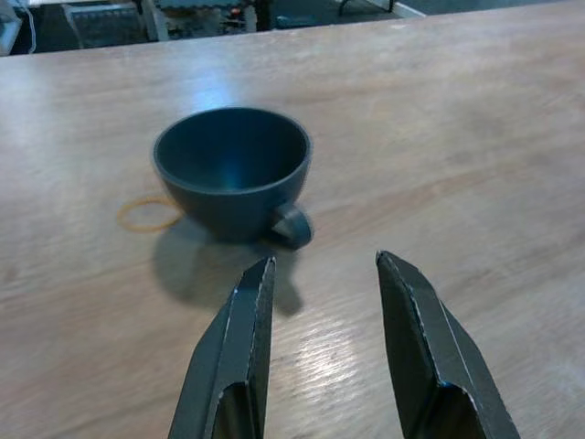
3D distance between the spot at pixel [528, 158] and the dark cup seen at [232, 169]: 26 centimetres
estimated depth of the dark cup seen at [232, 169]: 27 centimetres
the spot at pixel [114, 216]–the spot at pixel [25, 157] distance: 13 centimetres
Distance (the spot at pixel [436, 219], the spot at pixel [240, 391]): 24 centimetres
